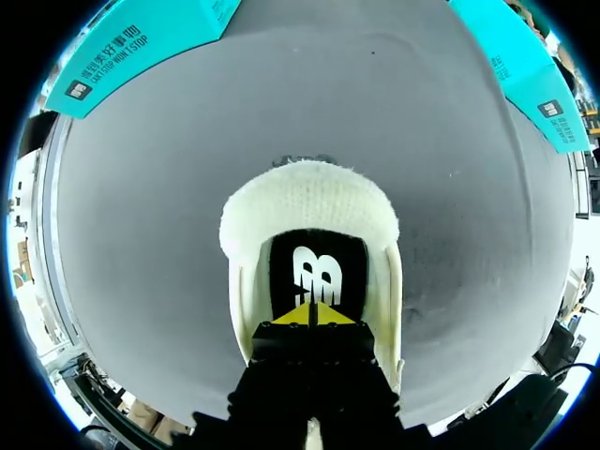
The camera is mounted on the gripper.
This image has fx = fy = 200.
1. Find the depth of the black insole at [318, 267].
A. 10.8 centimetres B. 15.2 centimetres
A
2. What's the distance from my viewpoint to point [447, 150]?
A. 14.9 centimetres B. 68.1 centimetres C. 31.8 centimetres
A
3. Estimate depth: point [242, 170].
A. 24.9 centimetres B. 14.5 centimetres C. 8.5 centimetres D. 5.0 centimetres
B
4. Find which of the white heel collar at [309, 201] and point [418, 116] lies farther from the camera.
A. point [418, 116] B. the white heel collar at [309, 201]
A
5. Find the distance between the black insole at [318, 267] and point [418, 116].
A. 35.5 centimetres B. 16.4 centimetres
B
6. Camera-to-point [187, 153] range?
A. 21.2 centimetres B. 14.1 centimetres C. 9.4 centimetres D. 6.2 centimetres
B
